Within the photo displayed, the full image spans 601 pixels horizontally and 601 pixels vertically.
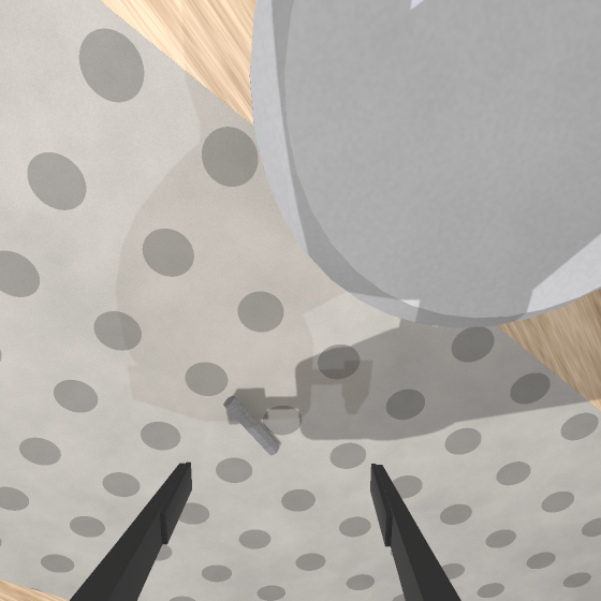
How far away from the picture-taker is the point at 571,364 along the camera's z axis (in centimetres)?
21.3

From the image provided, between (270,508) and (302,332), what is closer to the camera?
(302,332)

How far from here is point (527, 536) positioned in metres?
0.285

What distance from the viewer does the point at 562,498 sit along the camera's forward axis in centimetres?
26.7

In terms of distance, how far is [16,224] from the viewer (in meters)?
0.163

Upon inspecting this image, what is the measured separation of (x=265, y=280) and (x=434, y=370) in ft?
0.367

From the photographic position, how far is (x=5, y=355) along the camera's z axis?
0.633ft

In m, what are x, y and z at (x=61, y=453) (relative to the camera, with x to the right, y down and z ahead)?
(-0.149, 0.095, 0.225)

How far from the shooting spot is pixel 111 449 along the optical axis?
22.6cm

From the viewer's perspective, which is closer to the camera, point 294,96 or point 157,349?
point 294,96

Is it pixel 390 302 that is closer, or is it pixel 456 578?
pixel 390 302

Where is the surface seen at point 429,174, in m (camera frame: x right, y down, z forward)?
(0.016, -0.015, 0.044)

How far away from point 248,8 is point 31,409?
0.761 feet

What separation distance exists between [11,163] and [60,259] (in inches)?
1.71

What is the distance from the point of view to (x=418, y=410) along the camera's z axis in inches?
8.77

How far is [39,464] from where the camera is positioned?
0.229 metres

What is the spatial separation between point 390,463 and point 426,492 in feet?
0.140

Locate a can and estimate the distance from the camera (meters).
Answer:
(437,149), 0.043 meters
